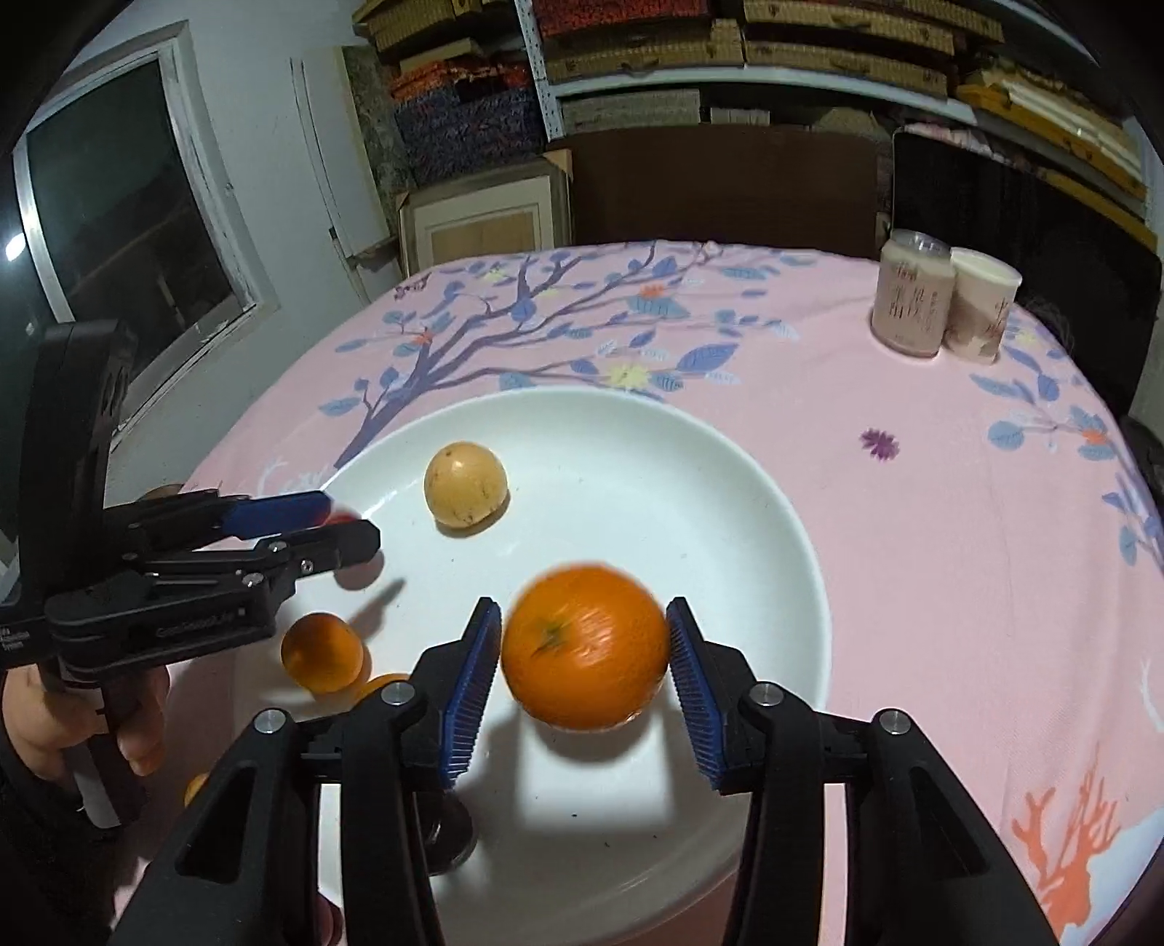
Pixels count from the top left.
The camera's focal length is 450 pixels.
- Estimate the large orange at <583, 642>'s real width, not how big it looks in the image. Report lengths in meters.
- about 0.038 m
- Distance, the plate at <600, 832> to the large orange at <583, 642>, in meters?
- about 0.087 m
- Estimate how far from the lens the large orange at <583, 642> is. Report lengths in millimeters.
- about 91 mm
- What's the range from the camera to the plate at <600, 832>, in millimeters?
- about 119 mm
